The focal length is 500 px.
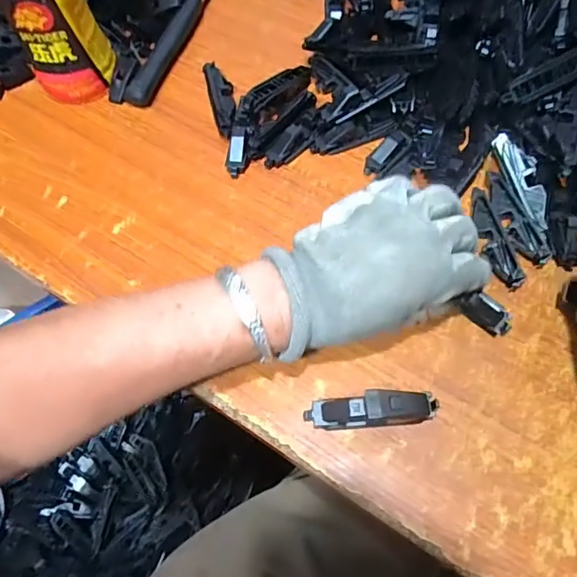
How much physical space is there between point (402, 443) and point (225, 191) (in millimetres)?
233

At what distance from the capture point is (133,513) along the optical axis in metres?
0.673

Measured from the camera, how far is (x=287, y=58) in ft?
1.529

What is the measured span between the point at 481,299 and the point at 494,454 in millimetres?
98

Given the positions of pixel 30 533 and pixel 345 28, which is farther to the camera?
pixel 30 533

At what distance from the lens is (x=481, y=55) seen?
0.403 metres

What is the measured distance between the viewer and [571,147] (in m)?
0.350

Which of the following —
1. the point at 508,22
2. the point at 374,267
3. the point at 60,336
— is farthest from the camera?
the point at 508,22

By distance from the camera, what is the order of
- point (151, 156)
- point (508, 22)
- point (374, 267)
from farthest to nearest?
point (151, 156) > point (508, 22) > point (374, 267)

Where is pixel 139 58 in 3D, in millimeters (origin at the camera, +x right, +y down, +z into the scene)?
(-137, -212, 465)

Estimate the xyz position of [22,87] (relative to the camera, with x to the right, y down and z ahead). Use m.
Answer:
(-0.251, -0.189, 0.473)

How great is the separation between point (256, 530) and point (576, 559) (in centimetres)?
21.2

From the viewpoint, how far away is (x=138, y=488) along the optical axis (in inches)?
26.78

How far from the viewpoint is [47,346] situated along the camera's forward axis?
0.253m

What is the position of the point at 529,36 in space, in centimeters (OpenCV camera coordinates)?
(18.2, -19.0, 37.9)

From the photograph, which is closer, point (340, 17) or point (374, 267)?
point (374, 267)

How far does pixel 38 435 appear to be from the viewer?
25.6 cm

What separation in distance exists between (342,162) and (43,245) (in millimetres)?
246

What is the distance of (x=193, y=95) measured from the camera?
18.01 inches

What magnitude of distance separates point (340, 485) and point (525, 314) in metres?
0.172

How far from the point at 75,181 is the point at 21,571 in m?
0.570

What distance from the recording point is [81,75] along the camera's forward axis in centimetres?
43.5

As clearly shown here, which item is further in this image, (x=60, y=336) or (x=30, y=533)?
(x=30, y=533)
